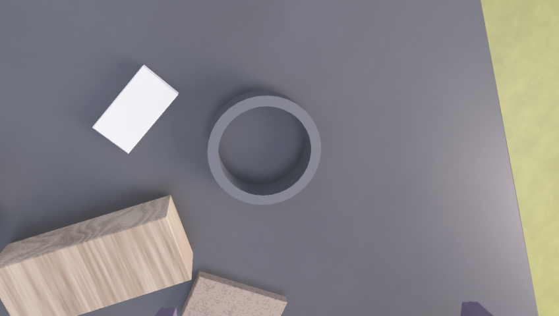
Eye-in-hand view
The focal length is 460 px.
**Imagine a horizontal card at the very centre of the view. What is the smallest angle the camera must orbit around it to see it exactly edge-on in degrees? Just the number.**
70

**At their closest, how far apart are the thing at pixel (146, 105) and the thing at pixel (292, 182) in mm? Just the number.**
35

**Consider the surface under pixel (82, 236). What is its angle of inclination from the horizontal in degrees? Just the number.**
90

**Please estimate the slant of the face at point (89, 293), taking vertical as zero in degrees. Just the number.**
90

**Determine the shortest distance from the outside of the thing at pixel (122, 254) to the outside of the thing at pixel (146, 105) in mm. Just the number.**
48

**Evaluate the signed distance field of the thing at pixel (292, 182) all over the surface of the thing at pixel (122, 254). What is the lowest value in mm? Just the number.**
44

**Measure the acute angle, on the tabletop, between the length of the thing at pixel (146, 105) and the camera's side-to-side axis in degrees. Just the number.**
48

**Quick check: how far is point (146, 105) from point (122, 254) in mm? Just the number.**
119

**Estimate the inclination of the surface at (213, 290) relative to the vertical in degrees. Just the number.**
90

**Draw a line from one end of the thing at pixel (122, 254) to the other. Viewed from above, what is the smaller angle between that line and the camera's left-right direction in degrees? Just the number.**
15

